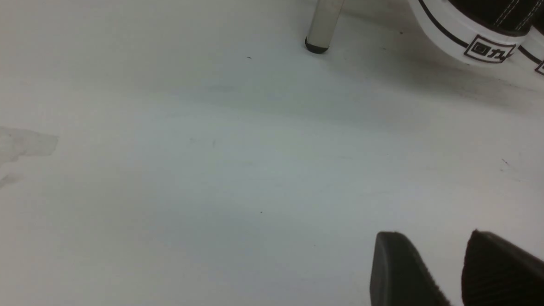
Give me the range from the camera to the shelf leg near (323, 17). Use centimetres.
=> 35.3
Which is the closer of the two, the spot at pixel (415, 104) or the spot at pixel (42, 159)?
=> spot at pixel (42, 159)
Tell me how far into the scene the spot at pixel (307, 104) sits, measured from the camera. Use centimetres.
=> 32.9
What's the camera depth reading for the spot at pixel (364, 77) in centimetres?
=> 37.7
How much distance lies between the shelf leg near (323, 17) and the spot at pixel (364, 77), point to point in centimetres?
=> 6.5
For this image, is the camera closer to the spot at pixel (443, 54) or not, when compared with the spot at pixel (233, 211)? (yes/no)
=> No
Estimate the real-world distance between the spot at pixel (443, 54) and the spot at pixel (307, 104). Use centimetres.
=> 20.5
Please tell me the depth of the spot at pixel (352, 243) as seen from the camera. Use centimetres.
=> 24.9
